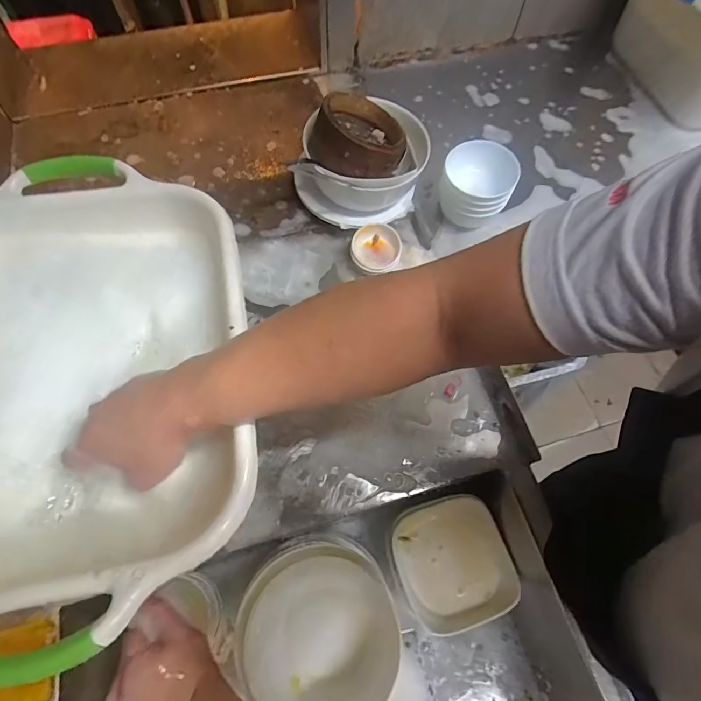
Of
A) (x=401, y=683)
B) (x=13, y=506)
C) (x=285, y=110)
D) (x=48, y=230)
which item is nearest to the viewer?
(x=13, y=506)

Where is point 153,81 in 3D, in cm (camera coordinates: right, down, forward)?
(-36.8, -50.3, 78.5)

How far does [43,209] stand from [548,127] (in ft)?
2.615

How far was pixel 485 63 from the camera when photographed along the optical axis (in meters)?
0.825

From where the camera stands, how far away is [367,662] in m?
0.506

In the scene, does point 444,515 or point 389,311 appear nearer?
point 389,311

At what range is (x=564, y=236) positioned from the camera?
248 millimetres

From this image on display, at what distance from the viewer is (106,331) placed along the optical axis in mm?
475

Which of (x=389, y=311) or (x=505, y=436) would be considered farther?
(x=505, y=436)

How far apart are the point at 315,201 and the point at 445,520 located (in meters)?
0.511

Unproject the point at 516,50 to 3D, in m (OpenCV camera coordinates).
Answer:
(0.333, -0.602, 0.844)

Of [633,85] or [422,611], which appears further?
[633,85]

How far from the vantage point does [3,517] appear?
1.234 feet

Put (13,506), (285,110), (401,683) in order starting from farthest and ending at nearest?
(285,110) > (401,683) > (13,506)

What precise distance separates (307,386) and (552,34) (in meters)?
0.971

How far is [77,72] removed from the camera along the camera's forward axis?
78.8 cm

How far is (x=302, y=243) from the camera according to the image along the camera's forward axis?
0.661m

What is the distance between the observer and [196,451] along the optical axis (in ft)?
1.401

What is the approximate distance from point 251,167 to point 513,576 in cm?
74.8

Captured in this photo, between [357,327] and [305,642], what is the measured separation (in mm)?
428

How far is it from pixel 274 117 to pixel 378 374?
631 mm

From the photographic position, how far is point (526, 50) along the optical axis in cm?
86.5

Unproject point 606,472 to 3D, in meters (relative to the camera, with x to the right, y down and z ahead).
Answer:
(0.391, 0.186, 0.641)
